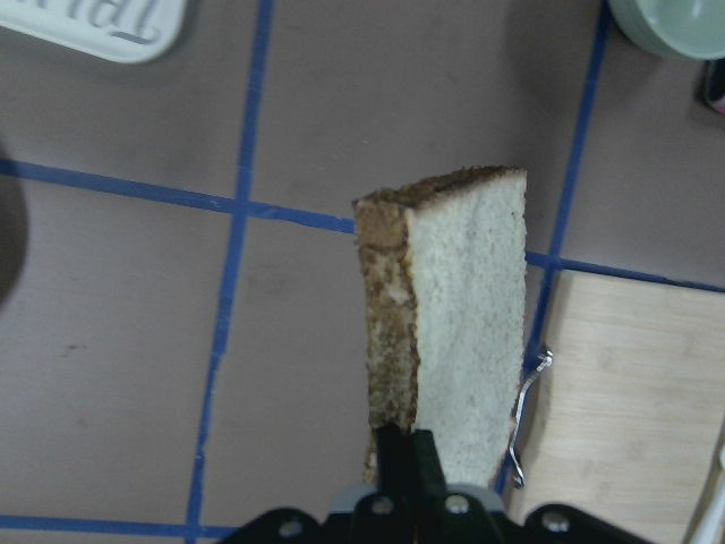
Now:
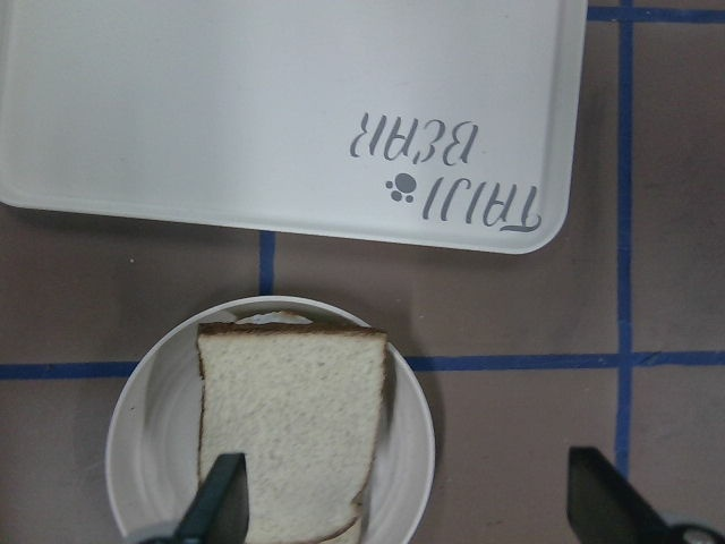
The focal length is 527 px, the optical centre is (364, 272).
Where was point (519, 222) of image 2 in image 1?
[133, 31]
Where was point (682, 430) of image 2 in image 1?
[290, 287]
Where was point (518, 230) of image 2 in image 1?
[131, 40]
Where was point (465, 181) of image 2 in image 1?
out of view
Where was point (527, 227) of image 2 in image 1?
[142, 39]
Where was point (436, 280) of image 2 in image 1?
[31, 79]
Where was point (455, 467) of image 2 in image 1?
[37, 286]
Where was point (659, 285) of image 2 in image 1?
[288, 136]
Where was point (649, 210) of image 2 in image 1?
[290, 53]
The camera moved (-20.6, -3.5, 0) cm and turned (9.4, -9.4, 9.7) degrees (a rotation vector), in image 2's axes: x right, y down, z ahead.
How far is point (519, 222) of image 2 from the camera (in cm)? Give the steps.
Match in image 1: (133, 31)
Lens distortion: small
Without the rotation = (133, 31) rotated by (-9.4, 9.4, -9.7) degrees = (213, 169)
Parallax in x = 213 - 519 = -306 px
Pixels from centre = 213 - 364 = -151 px
Depth = (focal length * move right - pixels from centre * move ahead) / parallax = (527 * (-20.6) - (-151) * 0) / (-306) = (-10856.2 - 0) / (-306) = -10856.2 / (-306) = 35.5 cm
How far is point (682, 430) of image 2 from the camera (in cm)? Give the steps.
Match in image 1: (290, 287)
Lens distortion: small
Without the rotation = (290, 287) rotated by (-9.4, 9.4, -9.7) degrees = (387, 379)
Parallax in x = 387 - 682 = -295 px
Pixels from centre = 387 - 364 = 23 px
Depth = (focal length * move right - pixels from centre * move ahead) / parallax = (527 * (-20.6) - 23 * 0) / (-295) = (-10856.2 - 0) / (-295) = -10856.2 / (-295) = 36.8 cm
